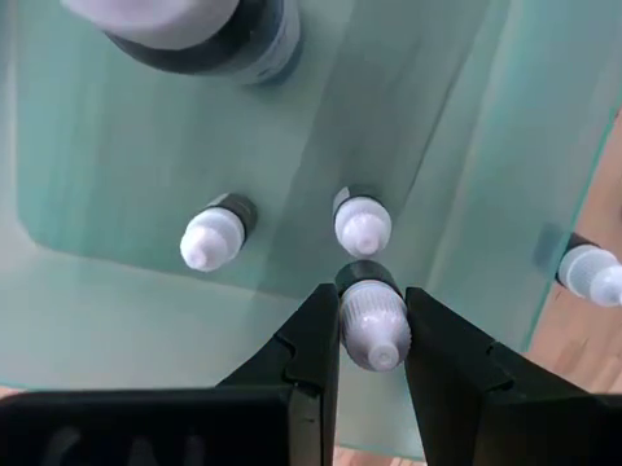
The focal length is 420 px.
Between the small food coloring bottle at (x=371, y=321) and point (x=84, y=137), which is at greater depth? point (x=84, y=137)
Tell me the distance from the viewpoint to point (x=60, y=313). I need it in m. 0.18 m
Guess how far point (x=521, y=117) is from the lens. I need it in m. 0.15 m
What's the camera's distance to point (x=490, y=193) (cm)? 16 cm
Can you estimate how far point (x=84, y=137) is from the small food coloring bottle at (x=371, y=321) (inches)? 5 in
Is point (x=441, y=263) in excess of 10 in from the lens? nope
